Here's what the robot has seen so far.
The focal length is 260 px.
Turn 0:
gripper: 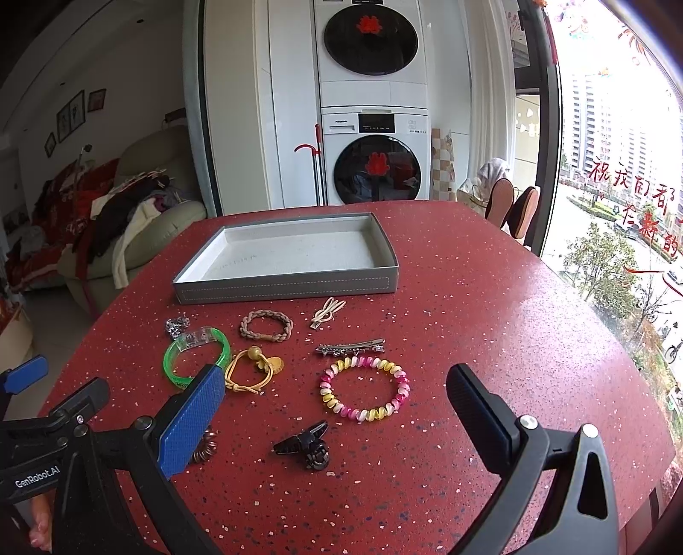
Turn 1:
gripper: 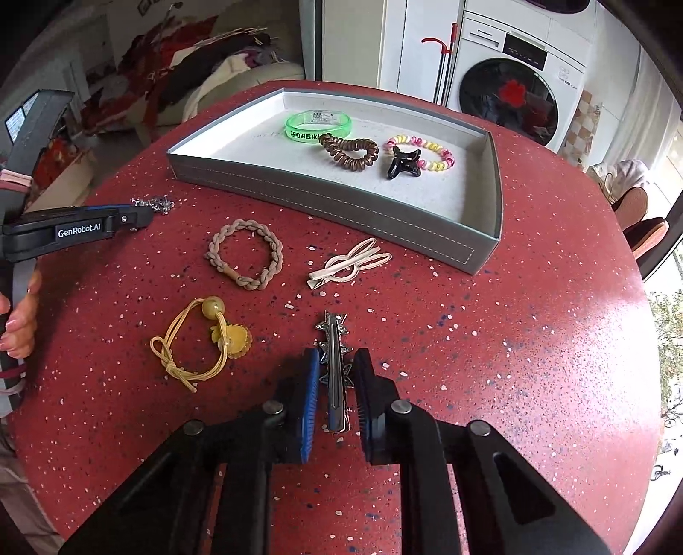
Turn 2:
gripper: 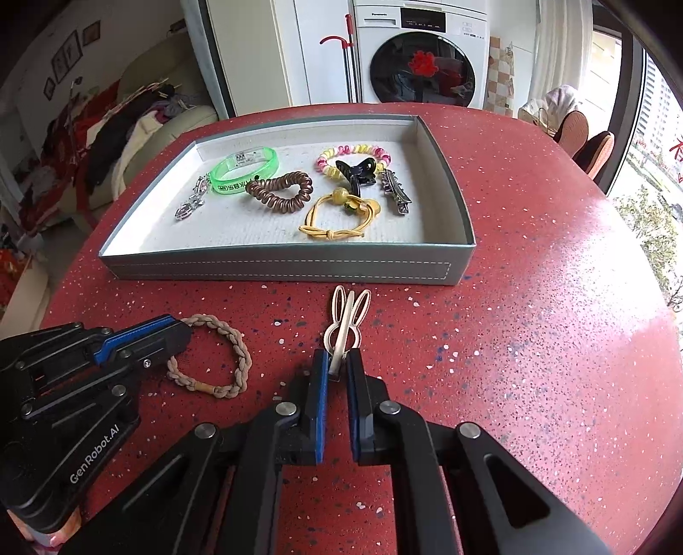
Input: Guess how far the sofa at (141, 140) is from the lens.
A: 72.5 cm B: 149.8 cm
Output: A
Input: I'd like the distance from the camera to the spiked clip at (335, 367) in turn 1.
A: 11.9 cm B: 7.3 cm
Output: A
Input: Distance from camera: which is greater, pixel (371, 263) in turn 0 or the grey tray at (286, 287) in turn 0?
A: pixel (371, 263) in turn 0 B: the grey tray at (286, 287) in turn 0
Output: A
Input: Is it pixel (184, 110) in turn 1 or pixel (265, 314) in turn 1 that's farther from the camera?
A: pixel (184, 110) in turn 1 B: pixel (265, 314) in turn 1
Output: A
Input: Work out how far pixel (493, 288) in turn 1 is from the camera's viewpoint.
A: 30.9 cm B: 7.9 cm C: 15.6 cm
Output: C
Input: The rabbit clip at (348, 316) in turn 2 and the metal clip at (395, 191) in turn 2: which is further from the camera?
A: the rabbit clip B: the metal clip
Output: B
